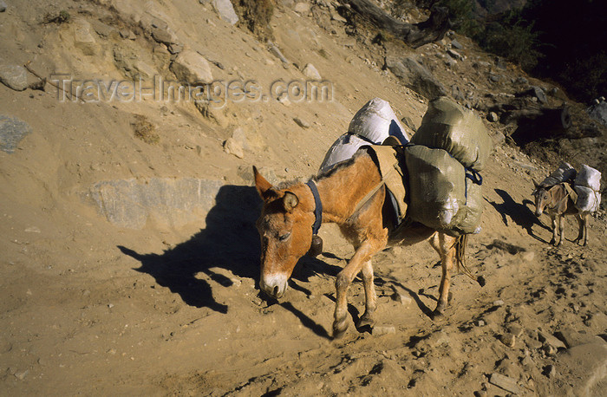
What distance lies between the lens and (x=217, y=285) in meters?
4.29

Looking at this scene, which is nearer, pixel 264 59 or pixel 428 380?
pixel 428 380

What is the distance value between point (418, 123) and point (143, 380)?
1194 cm

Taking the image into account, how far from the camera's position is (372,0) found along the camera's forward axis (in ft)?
57.0

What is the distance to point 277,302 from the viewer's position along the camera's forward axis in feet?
14.1

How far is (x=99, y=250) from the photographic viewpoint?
4113mm

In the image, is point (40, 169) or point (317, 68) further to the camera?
point (317, 68)

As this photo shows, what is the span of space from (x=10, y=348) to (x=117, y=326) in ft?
2.62

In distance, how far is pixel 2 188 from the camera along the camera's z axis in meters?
3.92

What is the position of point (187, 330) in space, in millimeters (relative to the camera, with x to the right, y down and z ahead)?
(-1217, 1390, 3447)

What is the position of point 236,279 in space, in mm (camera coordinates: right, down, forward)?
(-923, 1114, 4504)

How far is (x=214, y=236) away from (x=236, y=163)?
1467 millimetres

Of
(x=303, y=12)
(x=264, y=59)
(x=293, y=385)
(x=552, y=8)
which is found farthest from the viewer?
(x=552, y=8)

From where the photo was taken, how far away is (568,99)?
61.4 feet

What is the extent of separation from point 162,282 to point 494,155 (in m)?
12.7

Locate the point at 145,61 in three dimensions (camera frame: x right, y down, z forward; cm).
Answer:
(-304, -264, 630)

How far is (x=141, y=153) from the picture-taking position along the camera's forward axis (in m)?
5.09

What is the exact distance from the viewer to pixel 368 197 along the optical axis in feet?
12.3

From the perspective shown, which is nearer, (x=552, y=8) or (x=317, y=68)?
(x=317, y=68)

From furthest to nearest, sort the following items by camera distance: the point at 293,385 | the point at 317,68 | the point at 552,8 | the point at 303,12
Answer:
the point at 552,8, the point at 303,12, the point at 317,68, the point at 293,385

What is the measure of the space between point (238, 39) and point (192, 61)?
3419 millimetres

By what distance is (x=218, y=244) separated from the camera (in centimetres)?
521

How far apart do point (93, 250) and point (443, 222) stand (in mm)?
4220
